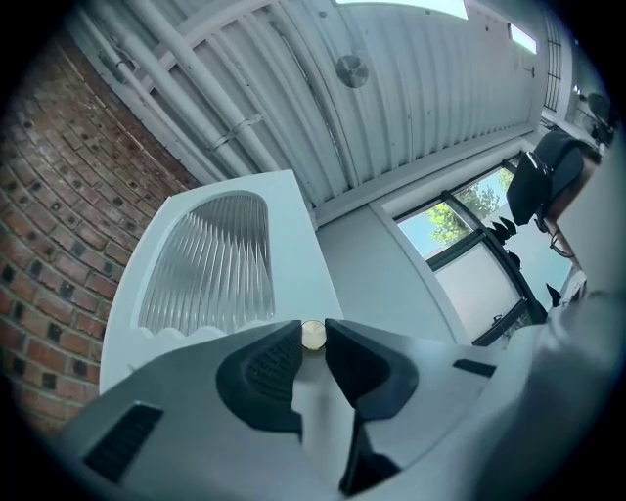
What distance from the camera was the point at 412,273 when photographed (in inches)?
40.59

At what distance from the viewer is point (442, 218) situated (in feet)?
4.817

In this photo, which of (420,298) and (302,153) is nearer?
(420,298)

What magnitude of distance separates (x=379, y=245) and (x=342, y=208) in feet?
1.816

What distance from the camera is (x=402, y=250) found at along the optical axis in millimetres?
1152

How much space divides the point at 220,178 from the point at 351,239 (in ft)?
3.990

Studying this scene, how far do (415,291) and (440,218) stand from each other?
3.880 feet

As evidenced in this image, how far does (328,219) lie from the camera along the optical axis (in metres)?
1.623

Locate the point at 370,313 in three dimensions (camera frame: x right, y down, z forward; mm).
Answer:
(426, 498, 1024)

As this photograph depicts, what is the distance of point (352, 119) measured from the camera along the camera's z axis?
39.70 inches

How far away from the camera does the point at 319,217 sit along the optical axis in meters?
1.608

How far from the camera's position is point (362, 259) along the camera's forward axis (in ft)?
4.180

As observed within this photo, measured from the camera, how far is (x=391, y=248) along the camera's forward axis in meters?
1.208

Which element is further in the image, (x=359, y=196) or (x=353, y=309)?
(x=359, y=196)

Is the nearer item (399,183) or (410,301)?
(410,301)

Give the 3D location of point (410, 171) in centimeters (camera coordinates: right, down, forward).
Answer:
(109.5, -86.7, 139.5)

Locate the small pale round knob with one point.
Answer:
(313, 335)

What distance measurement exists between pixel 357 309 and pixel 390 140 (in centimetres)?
162.7
